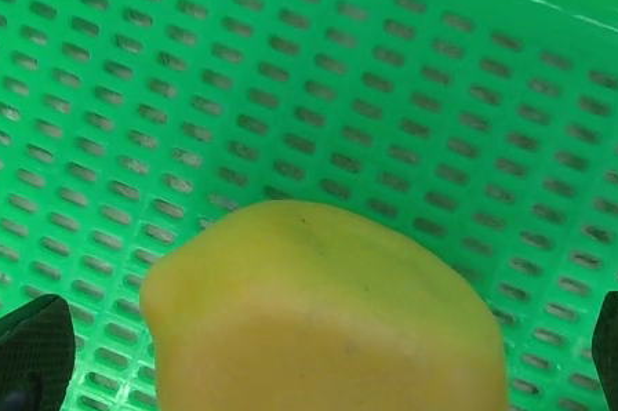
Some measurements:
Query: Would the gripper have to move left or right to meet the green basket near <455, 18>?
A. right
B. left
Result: A.
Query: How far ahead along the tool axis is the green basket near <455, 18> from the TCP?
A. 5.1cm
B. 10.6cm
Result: A.
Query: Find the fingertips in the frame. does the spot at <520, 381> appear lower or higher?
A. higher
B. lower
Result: B.
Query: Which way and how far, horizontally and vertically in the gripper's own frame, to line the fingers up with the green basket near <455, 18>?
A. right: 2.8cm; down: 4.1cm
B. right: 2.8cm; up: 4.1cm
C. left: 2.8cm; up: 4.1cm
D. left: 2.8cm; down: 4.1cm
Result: B.
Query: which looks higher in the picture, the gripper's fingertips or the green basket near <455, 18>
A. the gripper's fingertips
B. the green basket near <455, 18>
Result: B.
